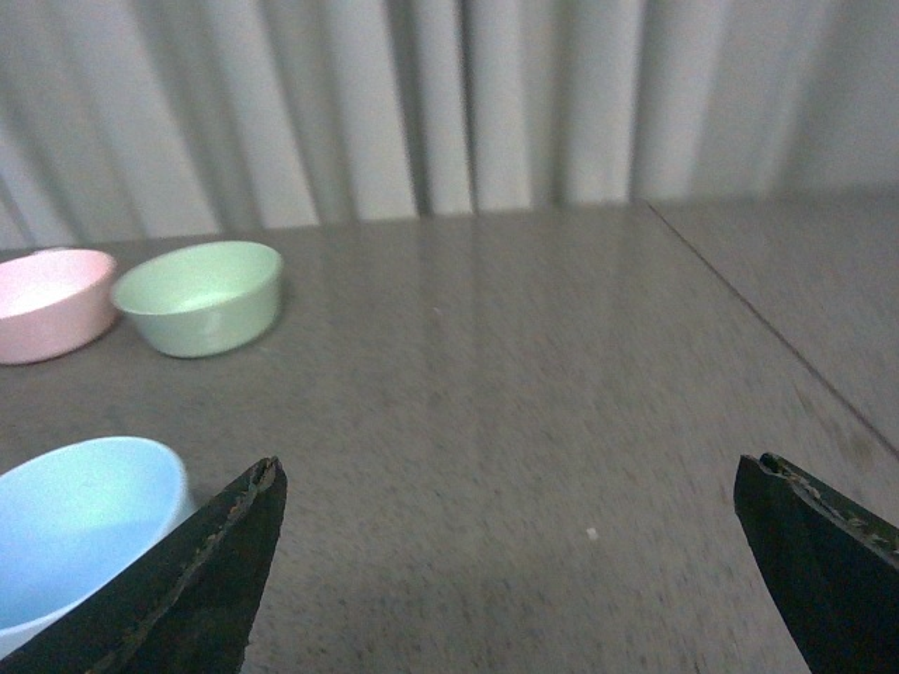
[request] What up/down adjustment of the end effector, in its own frame, centers it on the light-blue tapered plastic cup?
[reply] down by 0.094 meters
[request] From the fingertips, how far forward (along the gripper axis) is the light-blue tapered plastic cup?
[reply] approximately 0.081 meters
[request] Looking at the image, does the pink bowl at (58, 308) sit to the right of the end effector? (yes/no)
[reply] no
[request] Give me the side offset to the green bowl at (222, 315), measured from the fingertips.
[reply] left by 0.161 meters
[request] Is the target, the light-blue tapered plastic cup, left or right of where the fingers are?
[reply] left
[request] Along the gripper's pointing direction, would the green bowl at (222, 315) lie beyond a 0.4 meters advance? (yes/no)
[reply] no
